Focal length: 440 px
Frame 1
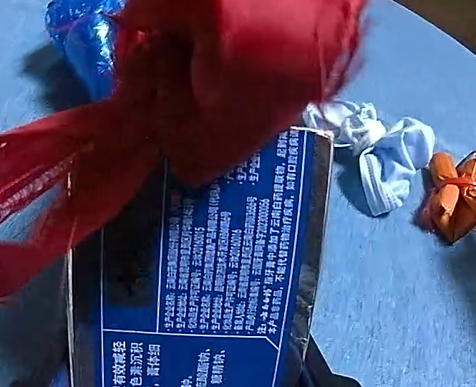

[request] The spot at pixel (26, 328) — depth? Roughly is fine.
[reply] About 14 cm.
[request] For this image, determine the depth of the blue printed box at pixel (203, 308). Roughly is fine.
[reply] About 9 cm.
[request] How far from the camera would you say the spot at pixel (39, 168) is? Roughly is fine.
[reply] About 7 cm.
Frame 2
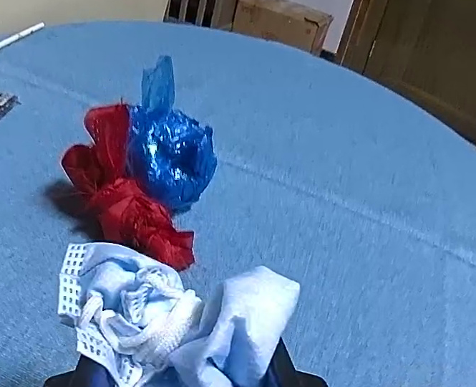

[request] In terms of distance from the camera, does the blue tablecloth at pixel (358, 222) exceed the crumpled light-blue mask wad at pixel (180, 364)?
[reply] Yes.
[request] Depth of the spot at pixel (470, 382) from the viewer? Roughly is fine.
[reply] About 27 cm.
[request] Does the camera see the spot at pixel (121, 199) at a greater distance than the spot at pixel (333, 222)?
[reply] No.
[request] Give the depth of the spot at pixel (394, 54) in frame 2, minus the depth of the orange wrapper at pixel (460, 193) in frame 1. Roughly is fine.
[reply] 225 cm.
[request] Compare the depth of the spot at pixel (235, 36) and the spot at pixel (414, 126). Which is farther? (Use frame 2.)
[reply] The spot at pixel (235, 36).
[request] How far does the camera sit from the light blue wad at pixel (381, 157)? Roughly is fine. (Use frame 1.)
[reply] About 24 cm.
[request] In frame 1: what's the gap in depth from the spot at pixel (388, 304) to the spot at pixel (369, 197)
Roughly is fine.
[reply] About 4 cm.
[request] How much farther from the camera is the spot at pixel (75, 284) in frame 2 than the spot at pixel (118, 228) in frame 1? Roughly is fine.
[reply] 2 cm.
